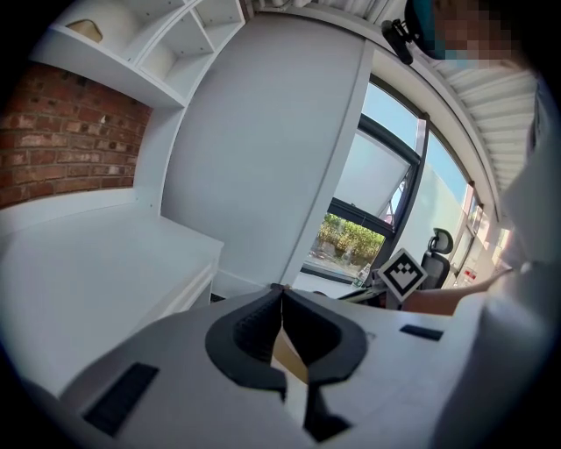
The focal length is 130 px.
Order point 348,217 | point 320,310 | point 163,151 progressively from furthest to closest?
point 348,217 → point 163,151 → point 320,310

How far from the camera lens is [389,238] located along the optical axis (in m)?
1.125

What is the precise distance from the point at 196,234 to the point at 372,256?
1.643 metres

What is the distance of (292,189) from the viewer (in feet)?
2.602

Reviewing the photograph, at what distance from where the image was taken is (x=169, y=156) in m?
0.450

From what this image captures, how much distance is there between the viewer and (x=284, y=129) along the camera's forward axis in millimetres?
714

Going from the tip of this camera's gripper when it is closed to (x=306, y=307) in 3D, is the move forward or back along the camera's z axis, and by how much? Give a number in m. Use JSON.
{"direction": "back", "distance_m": 0.038}

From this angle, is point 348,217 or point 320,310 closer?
point 320,310

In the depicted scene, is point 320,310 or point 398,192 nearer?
point 320,310

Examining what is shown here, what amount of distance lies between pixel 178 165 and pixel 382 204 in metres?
1.865

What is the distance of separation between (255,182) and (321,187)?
40.4 centimetres

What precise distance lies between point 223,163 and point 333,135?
0.715 metres

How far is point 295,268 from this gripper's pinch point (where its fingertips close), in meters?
0.827

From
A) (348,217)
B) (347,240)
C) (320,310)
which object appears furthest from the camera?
(347,240)

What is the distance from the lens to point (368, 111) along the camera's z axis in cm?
89.1

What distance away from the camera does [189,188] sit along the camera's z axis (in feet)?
2.610

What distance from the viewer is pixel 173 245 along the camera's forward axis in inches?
15.13

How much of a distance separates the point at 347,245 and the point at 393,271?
1.264 m

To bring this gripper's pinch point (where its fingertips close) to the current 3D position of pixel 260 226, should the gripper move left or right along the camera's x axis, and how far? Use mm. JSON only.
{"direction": "left", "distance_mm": 129}

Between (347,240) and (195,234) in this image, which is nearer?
(195,234)

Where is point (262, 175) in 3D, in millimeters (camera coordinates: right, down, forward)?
(-104, -290, 778)

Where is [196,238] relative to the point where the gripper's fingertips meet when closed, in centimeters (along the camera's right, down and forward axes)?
(-34.3, 0.7, 37.5)

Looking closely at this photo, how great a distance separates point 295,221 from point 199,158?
0.766 m

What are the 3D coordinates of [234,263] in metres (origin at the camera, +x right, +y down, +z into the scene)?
(-0.324, 0.289, 0.902)

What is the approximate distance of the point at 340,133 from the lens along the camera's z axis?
2.304ft

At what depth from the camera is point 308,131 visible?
713mm

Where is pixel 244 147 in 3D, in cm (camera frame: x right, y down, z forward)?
(-21.9, -46.7, 74.0)
